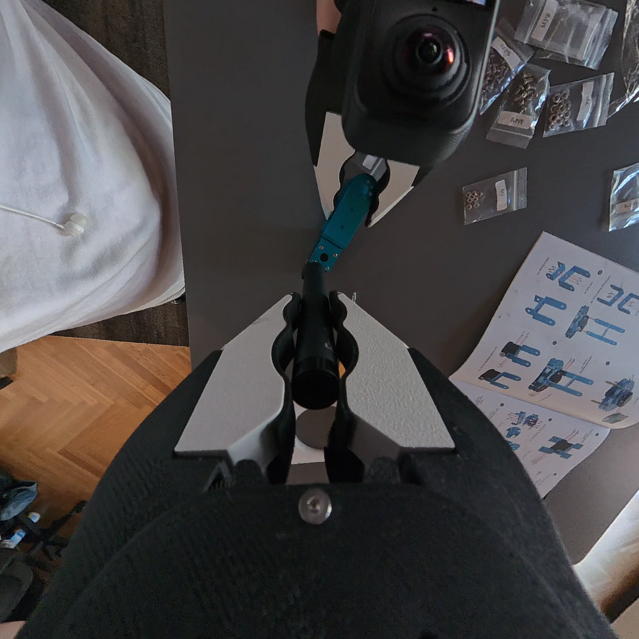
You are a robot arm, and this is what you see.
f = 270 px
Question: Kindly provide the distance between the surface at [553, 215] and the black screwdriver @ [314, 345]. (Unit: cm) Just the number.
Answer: 35.3

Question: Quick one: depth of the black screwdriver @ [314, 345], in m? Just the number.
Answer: 0.097

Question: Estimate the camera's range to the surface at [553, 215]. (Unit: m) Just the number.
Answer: 0.298

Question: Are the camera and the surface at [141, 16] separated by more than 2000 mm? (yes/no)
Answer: no

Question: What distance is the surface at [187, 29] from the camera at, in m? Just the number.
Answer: 0.233

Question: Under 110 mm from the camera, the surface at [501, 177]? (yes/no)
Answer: no

